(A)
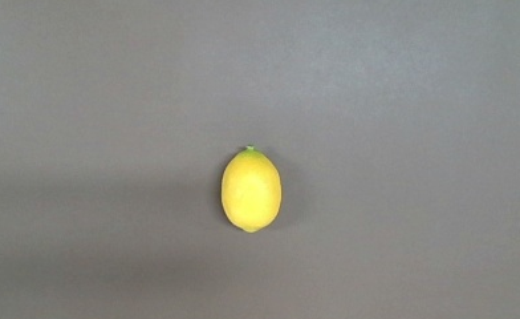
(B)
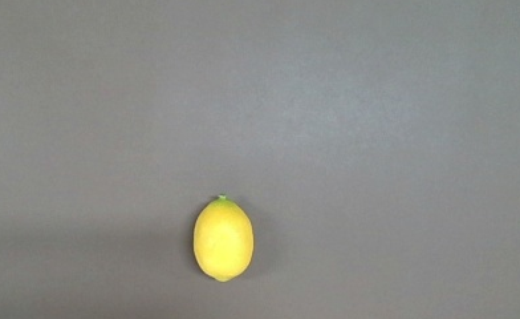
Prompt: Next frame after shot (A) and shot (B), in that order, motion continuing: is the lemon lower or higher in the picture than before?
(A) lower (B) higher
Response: A

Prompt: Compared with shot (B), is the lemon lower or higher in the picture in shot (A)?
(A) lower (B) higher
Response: B

